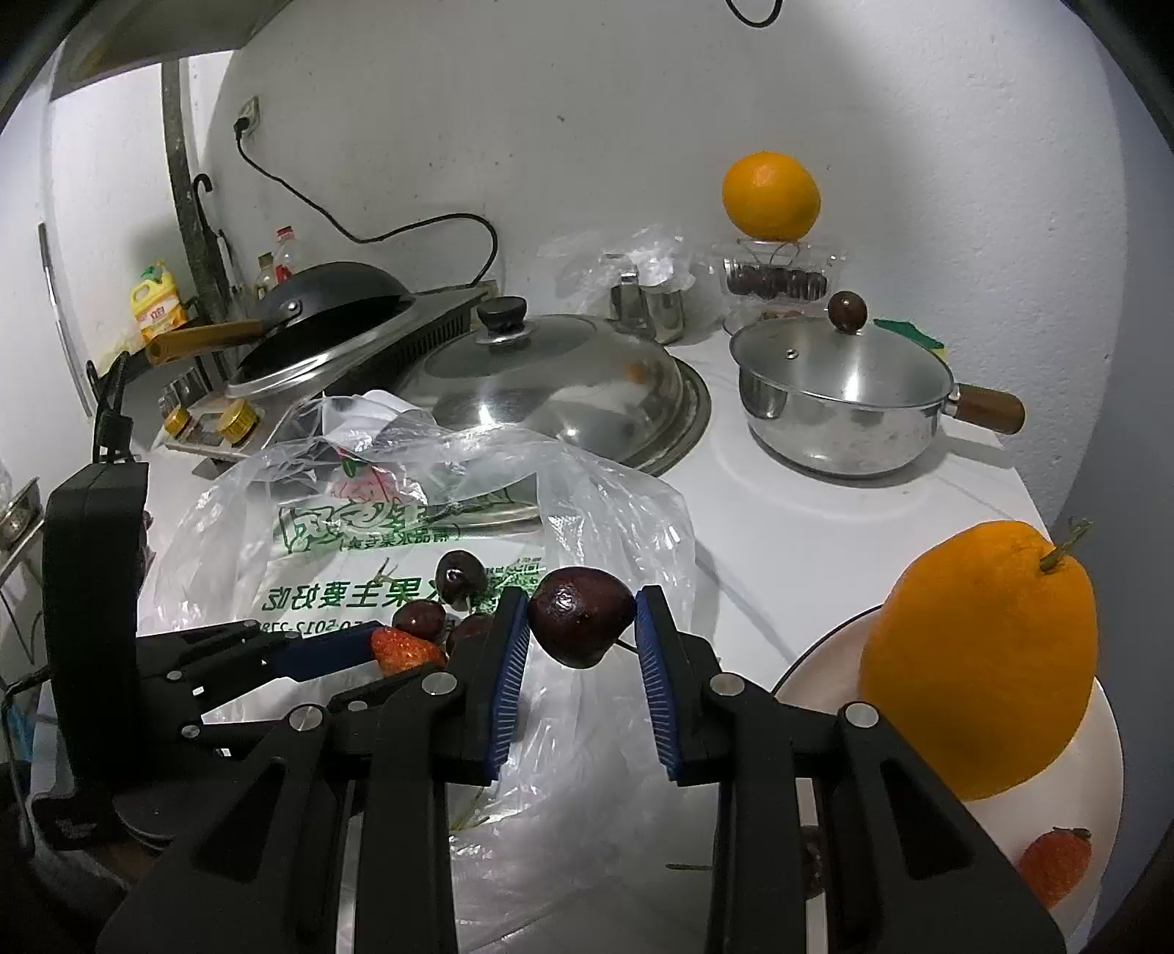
Calculate the distance from the orange @ <770, 194> to the dark cherry @ <580, 616>.
A: 13.6 cm
B: 38.0 cm
C: 22.7 cm
D: 63.4 cm
B
Quick check: how far is the black wok @ <323, 308> from the large domed lid @ <544, 373>?
A: 305.2 cm
B: 150.5 cm
C: 36.6 cm
D: 74.2 cm
C
The black wok @ <323, 308> and the orange @ <770, 194>: which is further from the camera?
A: the orange
B: the black wok
B
Estimate how far from the lens the large domed lid @ <544, 373> is.
A: 16.0 cm
B: 7.9 cm
C: 32.4 cm
C
